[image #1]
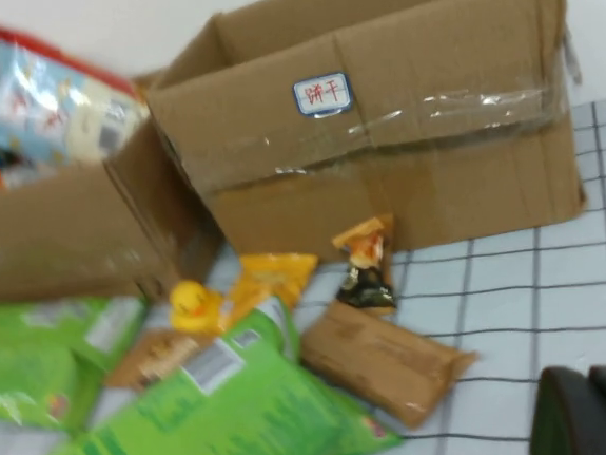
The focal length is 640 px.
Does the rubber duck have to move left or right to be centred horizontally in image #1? right
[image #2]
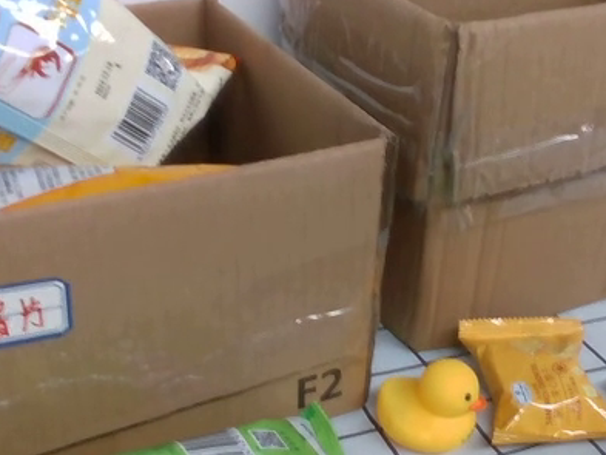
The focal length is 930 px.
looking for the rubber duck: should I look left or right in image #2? right
